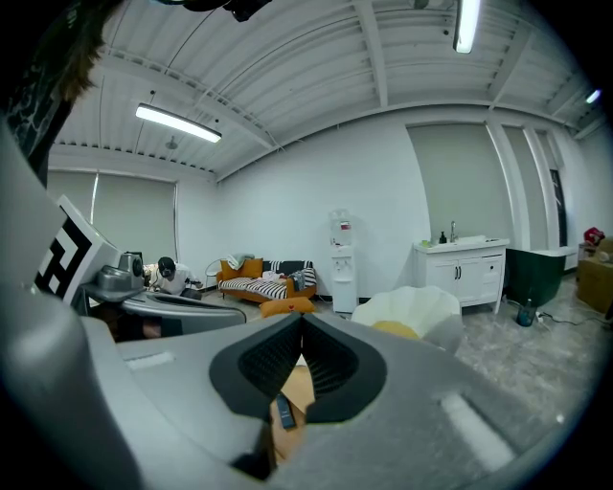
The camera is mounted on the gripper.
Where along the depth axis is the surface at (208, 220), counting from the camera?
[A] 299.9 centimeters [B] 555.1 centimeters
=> A
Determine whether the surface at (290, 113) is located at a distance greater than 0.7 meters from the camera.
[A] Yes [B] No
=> A
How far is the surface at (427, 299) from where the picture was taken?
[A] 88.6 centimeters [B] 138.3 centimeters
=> A
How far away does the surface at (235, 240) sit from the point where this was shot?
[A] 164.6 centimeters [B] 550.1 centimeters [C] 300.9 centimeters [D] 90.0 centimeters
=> C
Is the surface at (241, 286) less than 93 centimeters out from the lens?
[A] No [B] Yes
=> A
